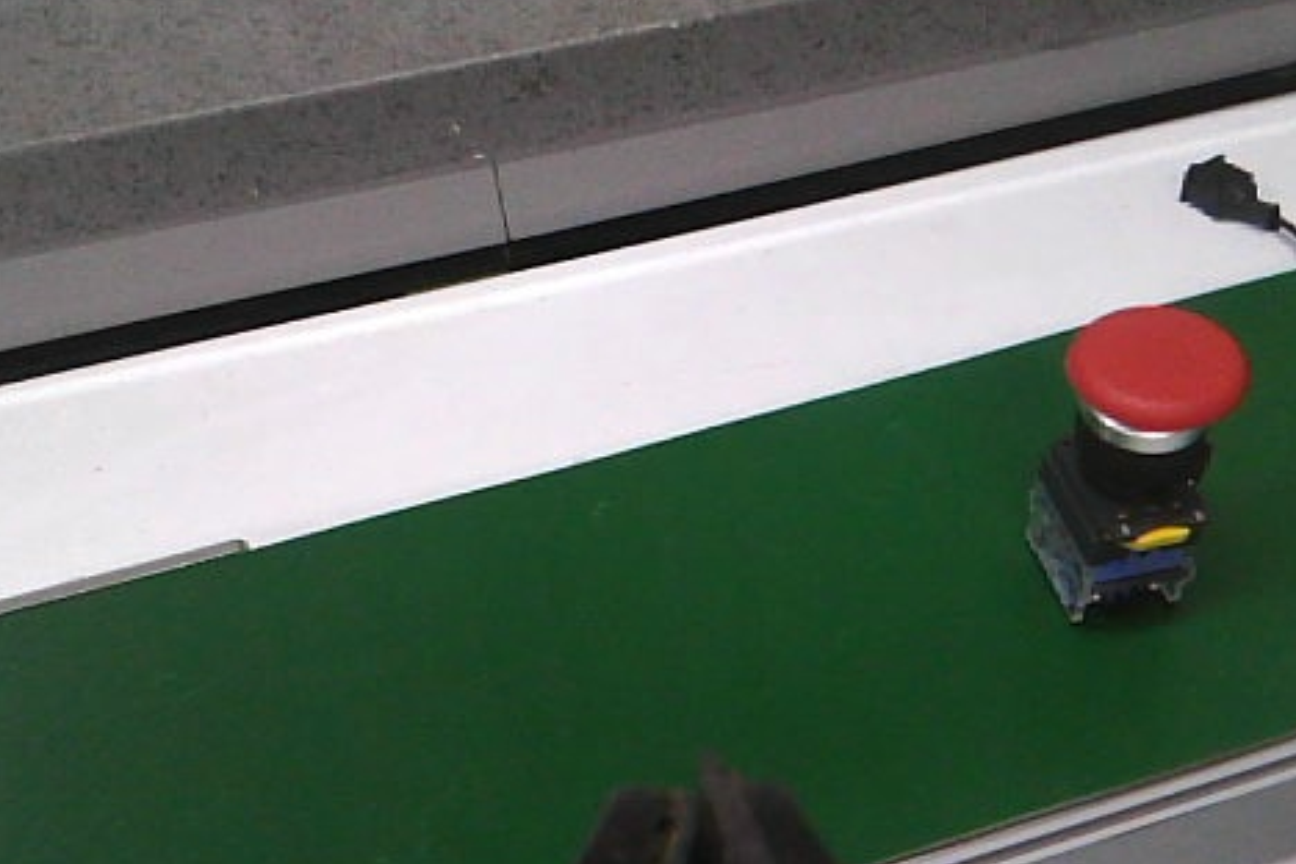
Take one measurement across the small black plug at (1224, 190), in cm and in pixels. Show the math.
Actual size ≈ 4.0 cm
Edges: (1190, 171), (1279, 222)
Size in the image = sqrt((1279 - 1190)^2 + (222 - 171)^2) = 103 px
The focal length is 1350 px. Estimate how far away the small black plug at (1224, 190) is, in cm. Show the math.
Depth = focal length * actual size / size in the image = 1350 * 4.0 / 103 = 52.4 cm
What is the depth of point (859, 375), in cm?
51.1
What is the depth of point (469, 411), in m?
0.510
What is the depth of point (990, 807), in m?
0.316
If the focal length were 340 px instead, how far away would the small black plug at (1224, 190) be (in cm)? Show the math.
Depth = focal length * actual size / size in the image = 340 * 4.0 / 103 = 13.2 cm
